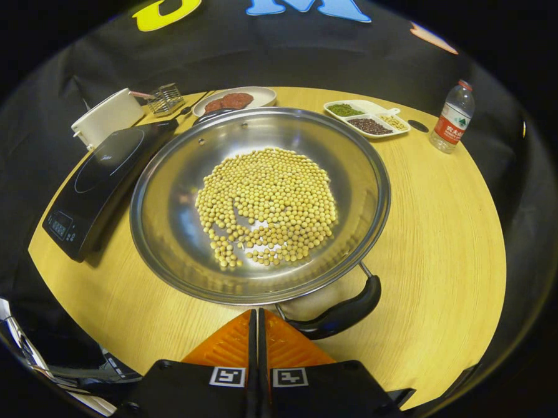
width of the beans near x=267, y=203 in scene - 0.158 meters
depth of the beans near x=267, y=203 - 0.228 meters
